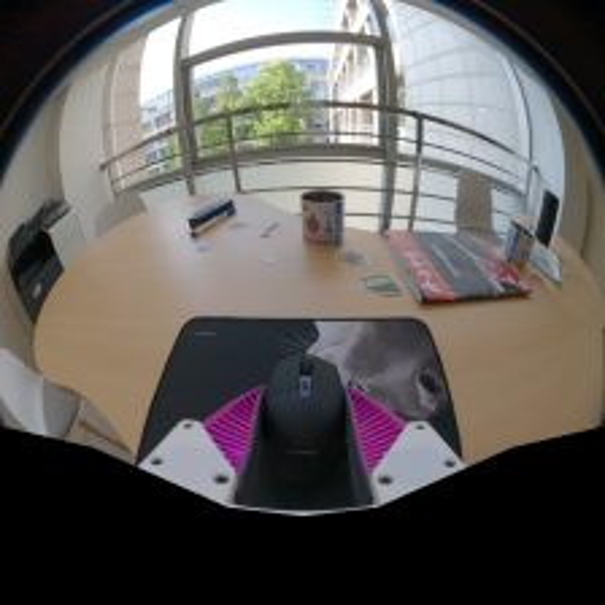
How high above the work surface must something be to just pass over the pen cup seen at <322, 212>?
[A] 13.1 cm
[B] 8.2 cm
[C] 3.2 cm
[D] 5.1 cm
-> B
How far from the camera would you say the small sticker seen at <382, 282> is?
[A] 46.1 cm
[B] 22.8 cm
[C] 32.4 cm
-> C
